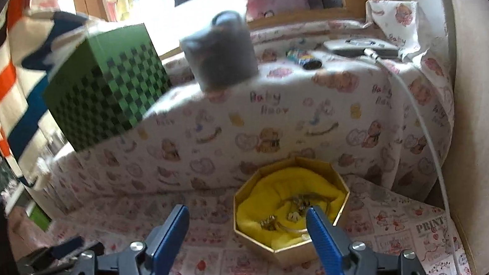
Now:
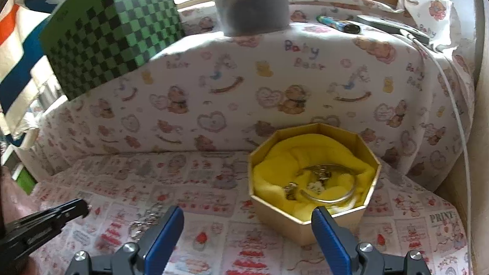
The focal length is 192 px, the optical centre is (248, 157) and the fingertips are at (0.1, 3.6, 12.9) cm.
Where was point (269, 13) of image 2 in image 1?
[235, 65]
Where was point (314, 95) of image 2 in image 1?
[285, 134]
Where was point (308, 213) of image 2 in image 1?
[283, 241]
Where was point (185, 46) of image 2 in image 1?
[168, 105]
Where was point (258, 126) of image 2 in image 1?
[242, 166]
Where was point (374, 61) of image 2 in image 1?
[336, 93]
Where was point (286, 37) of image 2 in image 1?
[251, 88]
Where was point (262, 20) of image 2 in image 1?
[230, 72]
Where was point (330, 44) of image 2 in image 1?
[290, 88]
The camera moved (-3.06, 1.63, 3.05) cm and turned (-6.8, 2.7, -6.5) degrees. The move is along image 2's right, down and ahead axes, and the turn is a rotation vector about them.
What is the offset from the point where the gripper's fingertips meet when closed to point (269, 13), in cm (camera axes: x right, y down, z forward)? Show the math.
Same point in image 1: (235, 65)
Lens distortion: too large to triangulate
Depth ~ 14.5 cm
Right of the camera ~ 2.0 cm
Down from the camera ~ -13.7 cm
From the fingertips = (right, down, depth) - fingertips = (2.0, -13.7, 14.5) - (0.1, 3.6, 12.9) = (1.9, -17.3, 1.6) cm
Between the fingers? no
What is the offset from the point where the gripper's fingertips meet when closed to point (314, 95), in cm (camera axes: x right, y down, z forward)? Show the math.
Same point in image 1: (285, 134)
Lens distortion: too large to triangulate
Depth ~ 17.8 cm
Right of the camera ~ 6.6 cm
Down from the camera ~ -6.2 cm
From the fingertips = (right, down, depth) - fingertips = (6.6, -6.2, 17.8) - (0.1, 3.6, 12.9) = (6.5, -9.8, 4.9) cm
Between the fingers? no
